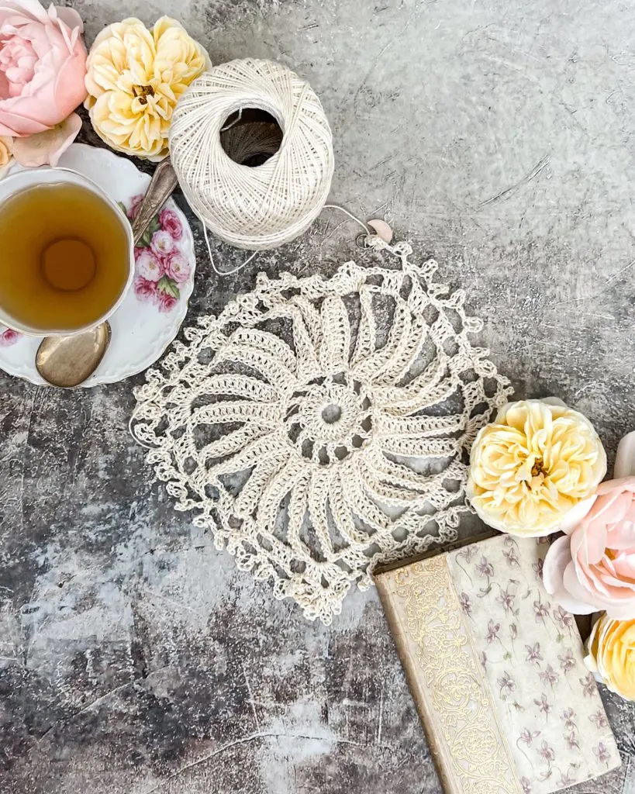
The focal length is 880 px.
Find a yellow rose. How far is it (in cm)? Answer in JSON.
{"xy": [139, 84], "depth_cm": 44.6}
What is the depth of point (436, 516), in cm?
49.6
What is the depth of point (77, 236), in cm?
44.9
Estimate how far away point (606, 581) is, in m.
0.45
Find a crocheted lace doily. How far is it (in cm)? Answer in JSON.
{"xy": [322, 425], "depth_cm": 49.6}
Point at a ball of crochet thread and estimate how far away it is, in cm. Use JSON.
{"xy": [261, 186], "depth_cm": 42.9}
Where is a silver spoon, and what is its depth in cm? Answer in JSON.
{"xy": [97, 340], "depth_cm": 46.9}
